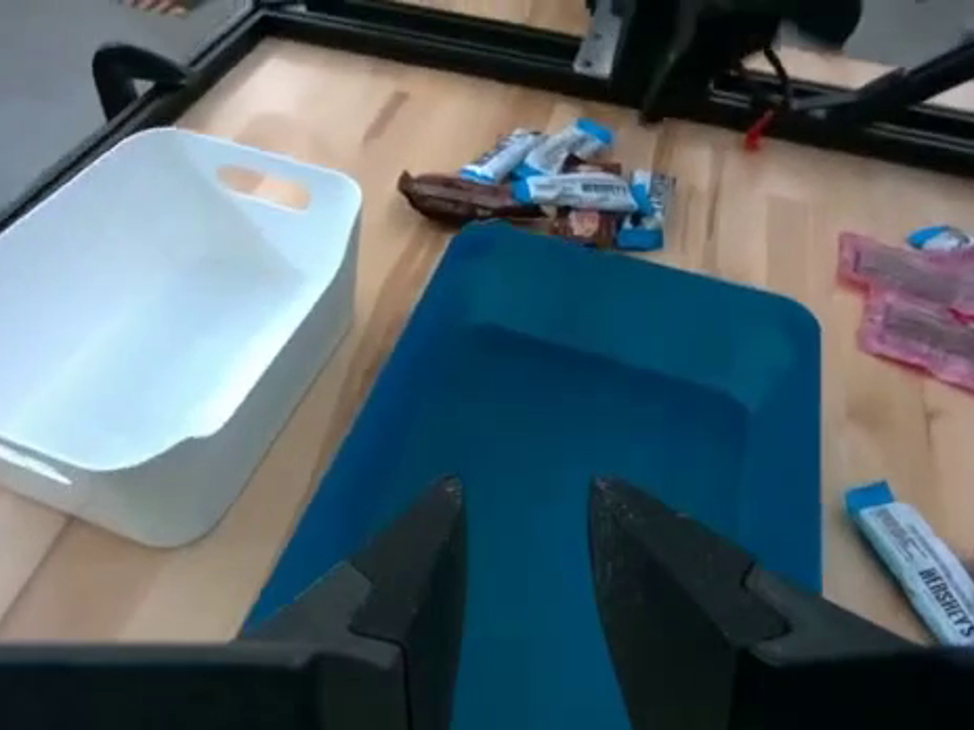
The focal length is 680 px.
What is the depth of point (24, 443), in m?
0.24
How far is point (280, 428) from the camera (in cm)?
34.3
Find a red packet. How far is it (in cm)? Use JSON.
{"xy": [912, 332], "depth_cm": 41.6}
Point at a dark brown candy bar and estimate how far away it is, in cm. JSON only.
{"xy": [454, 200], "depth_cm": 44.2}
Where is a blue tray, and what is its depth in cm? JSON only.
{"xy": [590, 363], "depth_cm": 38.5}
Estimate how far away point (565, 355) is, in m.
0.39
